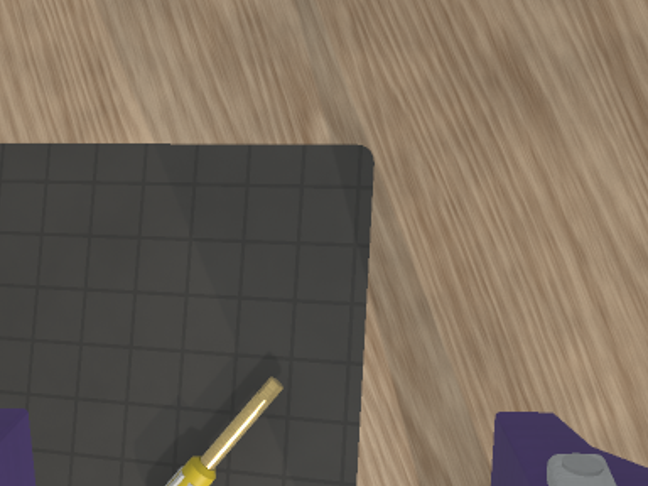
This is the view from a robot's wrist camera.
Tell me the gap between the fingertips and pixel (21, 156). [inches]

14.0 inches

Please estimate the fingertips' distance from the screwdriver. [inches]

10.3 inches

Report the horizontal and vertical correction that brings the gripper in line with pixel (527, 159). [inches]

4.2 inches to the right and 1.1 inches up

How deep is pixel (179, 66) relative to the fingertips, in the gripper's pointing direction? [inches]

12.1 inches

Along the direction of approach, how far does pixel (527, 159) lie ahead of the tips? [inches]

10.0 inches

